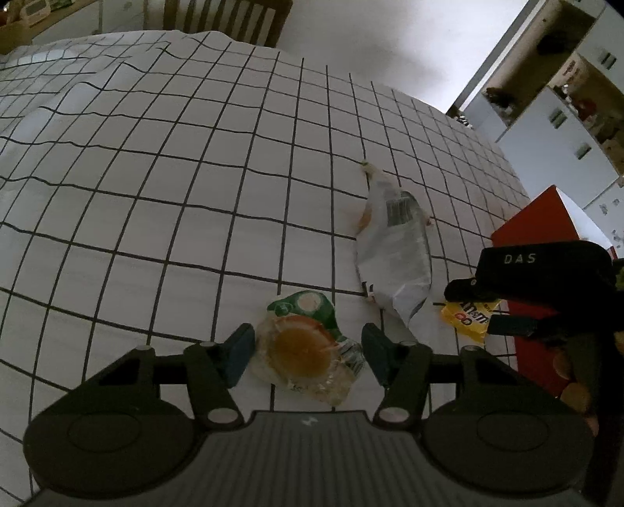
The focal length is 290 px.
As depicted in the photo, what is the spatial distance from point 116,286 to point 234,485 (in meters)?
0.157

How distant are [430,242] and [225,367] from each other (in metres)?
0.224

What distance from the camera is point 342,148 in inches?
11.02

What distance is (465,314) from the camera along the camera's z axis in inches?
8.23

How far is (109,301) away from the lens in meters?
0.146

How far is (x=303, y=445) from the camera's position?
5.0cm

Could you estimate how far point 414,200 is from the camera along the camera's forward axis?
0.215m

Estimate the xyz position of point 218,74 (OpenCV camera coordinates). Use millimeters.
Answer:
(-107, -221, 285)

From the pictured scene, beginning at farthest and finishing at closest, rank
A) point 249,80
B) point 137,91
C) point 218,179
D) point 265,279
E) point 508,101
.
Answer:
point 508,101
point 249,80
point 137,91
point 218,179
point 265,279

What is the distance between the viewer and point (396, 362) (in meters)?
0.094

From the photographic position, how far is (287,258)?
20.1 cm

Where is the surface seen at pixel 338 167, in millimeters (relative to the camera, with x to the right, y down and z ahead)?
(28, -87, 264)

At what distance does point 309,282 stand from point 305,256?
0.020 m

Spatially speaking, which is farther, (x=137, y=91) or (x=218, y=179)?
(x=137, y=91)

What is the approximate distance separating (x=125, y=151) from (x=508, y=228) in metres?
0.395

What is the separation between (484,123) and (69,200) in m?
2.944

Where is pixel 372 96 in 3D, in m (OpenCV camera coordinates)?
(0.092, -0.236, 0.368)

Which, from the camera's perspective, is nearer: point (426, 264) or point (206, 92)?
point (426, 264)

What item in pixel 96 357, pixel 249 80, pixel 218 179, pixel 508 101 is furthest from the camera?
pixel 508 101

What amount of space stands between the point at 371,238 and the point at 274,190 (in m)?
0.084

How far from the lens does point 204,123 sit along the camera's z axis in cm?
23.8

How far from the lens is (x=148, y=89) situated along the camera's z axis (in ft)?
0.788

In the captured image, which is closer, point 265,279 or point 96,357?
point 96,357
